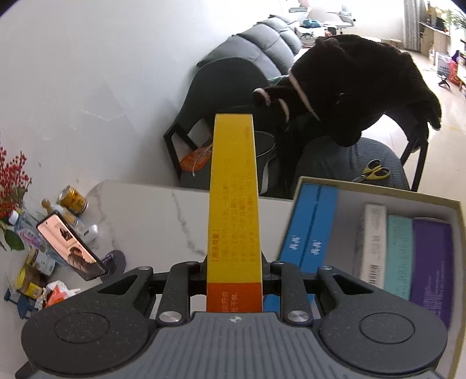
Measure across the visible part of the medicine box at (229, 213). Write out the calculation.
True span: about 2.2 cm
Edge pixels: (208, 213), (258, 213)
Span in the image = 258 - 208 = 50 px
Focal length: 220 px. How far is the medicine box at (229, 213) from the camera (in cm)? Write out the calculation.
Depth = focal length * true span / span in the image = 220 * 2.2 / 50 = 9.7 cm
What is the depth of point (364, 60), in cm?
53.0
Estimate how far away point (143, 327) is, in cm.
5.1
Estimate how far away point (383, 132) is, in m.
1.358
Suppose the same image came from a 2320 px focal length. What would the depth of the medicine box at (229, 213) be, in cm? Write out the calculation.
Depth = focal length * true span / span in the image = 2320 * 2.2 / 50 = 102.1 cm
